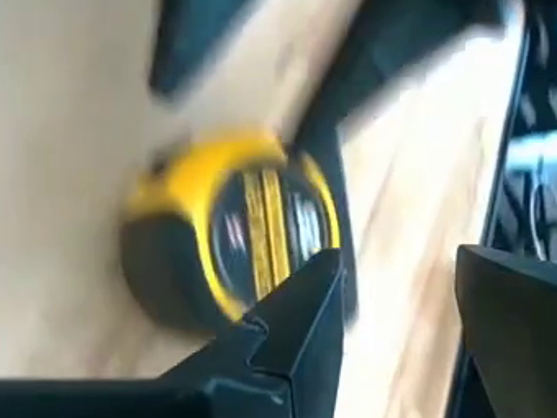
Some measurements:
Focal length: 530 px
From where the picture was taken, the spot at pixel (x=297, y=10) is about 30 cm away.
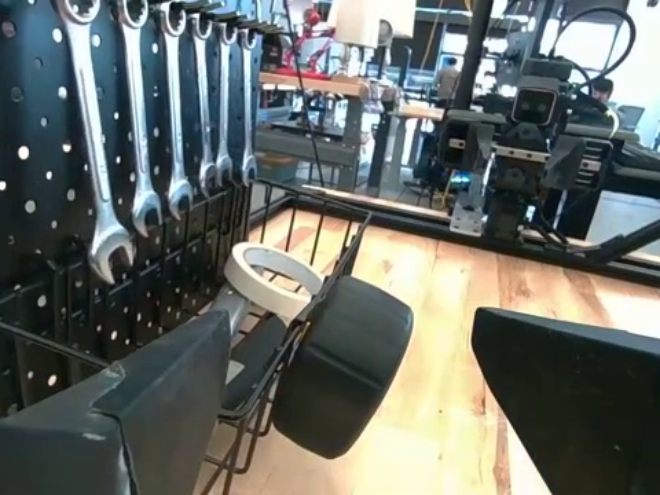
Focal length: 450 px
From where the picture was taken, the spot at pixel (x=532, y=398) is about 9 cm away.
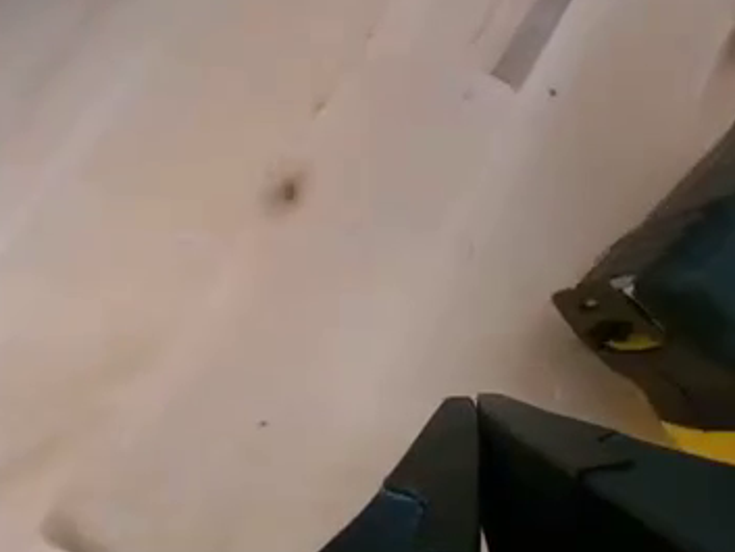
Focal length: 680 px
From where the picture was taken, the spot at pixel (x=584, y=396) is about 17 cm away.
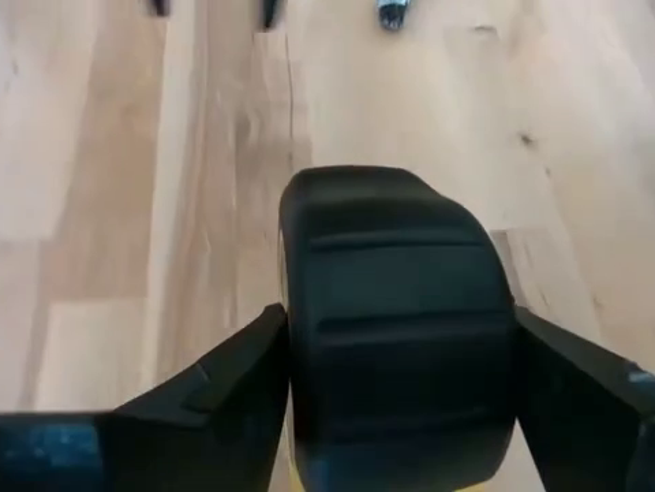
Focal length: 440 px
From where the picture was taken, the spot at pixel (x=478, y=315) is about 9 cm away.
